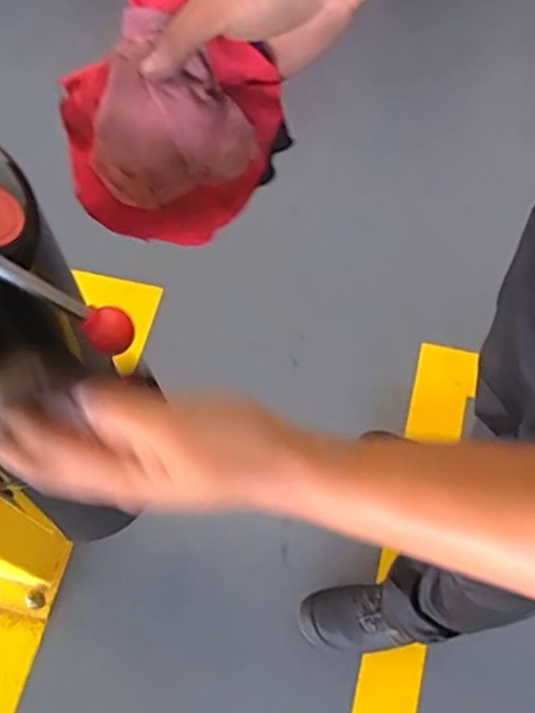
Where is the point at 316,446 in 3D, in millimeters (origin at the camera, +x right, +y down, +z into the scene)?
(24, 45, 339)

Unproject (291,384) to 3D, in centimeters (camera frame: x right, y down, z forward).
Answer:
(5.0, 6.1, 145.6)

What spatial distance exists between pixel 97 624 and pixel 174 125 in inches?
40.03

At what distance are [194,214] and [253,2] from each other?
0.454 feet

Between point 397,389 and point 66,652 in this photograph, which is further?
point 397,389

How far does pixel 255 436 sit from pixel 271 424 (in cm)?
1.3

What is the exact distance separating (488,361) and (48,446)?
0.746 meters

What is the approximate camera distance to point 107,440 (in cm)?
32.8

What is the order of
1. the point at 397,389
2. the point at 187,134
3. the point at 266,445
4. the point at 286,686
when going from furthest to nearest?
1. the point at 397,389
2. the point at 286,686
3. the point at 187,134
4. the point at 266,445

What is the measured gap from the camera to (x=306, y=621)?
3.926ft

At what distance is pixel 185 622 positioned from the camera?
1.222 m

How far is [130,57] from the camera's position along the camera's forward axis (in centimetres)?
44.7

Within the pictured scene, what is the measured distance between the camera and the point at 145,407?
321 mm

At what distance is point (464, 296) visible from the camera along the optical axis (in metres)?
1.480

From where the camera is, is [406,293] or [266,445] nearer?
[266,445]

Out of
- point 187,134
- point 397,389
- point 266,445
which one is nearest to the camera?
point 266,445

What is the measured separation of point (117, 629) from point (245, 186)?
97.7cm

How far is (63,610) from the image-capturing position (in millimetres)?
1206

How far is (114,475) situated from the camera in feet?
1.094

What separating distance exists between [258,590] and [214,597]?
0.272 ft

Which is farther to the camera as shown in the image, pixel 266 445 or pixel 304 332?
pixel 304 332

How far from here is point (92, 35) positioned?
2.254m

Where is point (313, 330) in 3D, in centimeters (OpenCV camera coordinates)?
(9.7, -5.6, 147.7)
